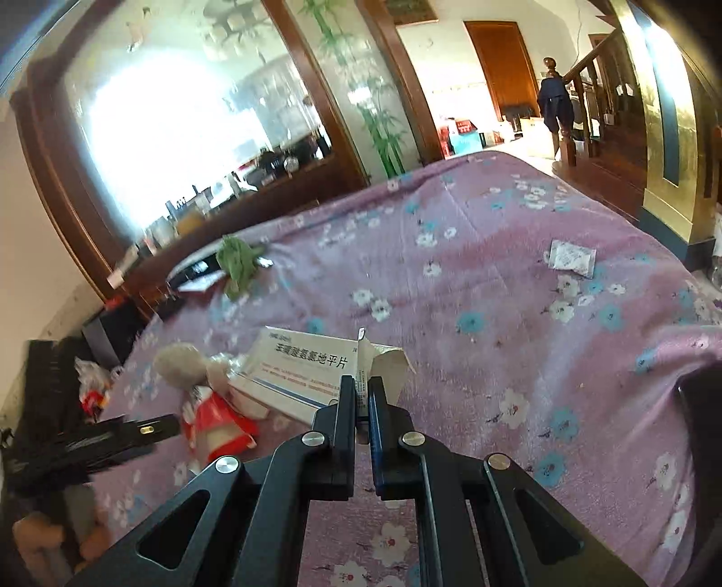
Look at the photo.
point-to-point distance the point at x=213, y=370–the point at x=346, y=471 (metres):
0.21
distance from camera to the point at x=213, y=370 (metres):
0.24
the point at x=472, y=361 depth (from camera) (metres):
0.19
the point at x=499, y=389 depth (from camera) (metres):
0.17
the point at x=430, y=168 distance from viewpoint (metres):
0.50
